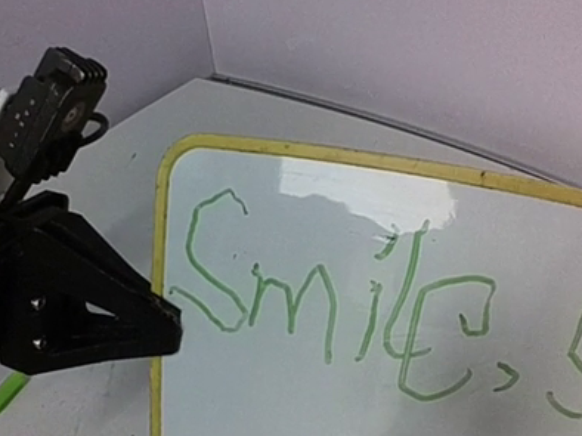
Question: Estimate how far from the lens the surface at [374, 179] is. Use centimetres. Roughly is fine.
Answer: 18 centimetres

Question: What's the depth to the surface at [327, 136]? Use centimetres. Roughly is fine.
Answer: 57 centimetres

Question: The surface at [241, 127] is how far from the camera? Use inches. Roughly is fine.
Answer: 24 inches

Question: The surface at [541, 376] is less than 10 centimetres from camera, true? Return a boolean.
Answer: false

